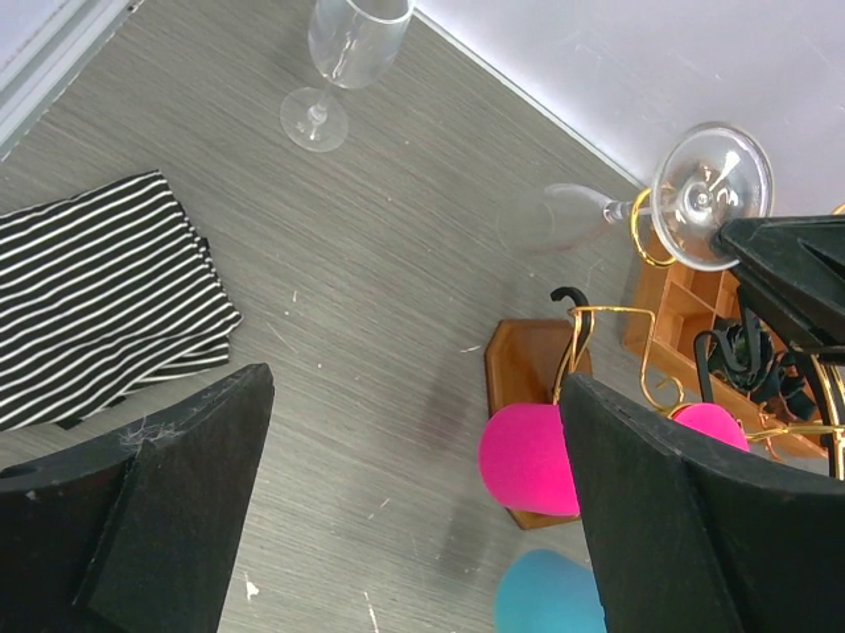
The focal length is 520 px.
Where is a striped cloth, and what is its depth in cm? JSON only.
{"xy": [115, 306], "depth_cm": 39.5}
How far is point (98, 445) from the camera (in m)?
0.087
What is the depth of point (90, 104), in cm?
42.8
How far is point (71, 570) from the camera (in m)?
0.065
